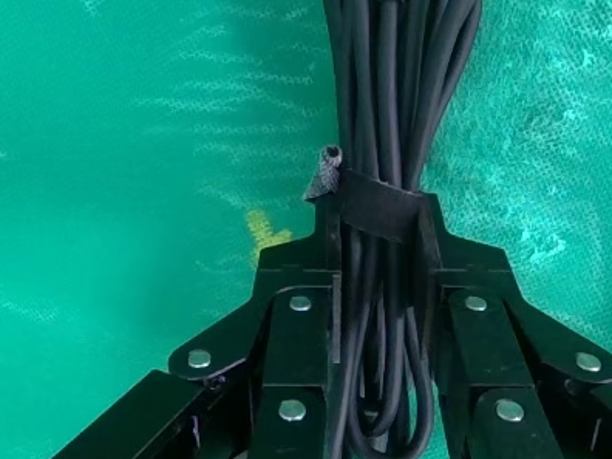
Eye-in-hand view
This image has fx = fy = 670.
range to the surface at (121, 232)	21 cm
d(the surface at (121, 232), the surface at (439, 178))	10 cm
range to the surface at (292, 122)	19 cm
